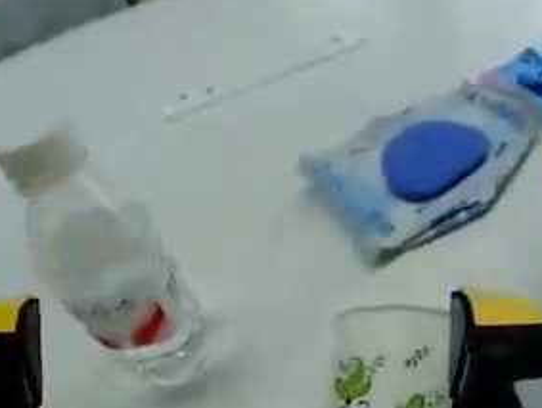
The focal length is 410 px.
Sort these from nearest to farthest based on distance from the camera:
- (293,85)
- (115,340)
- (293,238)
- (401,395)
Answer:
1. (401,395)
2. (115,340)
3. (293,238)
4. (293,85)

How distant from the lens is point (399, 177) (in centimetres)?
31.4

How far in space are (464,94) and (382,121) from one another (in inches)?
3.85

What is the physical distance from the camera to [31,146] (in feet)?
0.387

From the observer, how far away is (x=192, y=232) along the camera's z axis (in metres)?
0.324

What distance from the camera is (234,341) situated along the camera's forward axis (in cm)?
25.0

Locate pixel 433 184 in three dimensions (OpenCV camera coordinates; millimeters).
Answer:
(128, -11, 302)

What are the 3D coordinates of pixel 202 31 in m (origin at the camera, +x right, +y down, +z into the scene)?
(-0.117, -0.295, 0.648)

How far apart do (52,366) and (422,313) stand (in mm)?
240

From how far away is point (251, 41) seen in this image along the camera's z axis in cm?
58.0

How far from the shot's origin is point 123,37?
0.710 m

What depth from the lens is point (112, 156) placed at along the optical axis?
41.9 centimetres

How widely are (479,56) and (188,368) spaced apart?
476 millimetres

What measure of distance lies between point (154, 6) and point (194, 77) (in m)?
0.463

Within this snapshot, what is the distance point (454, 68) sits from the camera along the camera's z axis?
0.437 m

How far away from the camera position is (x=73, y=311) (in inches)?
6.27

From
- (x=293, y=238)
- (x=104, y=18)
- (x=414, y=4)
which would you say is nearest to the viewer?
(x=293, y=238)

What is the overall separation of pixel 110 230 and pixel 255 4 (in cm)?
68.8

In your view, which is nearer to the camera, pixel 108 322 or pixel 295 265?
pixel 108 322

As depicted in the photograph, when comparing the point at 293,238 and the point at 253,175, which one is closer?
the point at 293,238

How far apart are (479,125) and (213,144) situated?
0.263 meters

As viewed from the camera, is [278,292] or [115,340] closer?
[115,340]

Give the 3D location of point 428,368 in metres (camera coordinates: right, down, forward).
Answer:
(0.069, 0.074, 0.160)
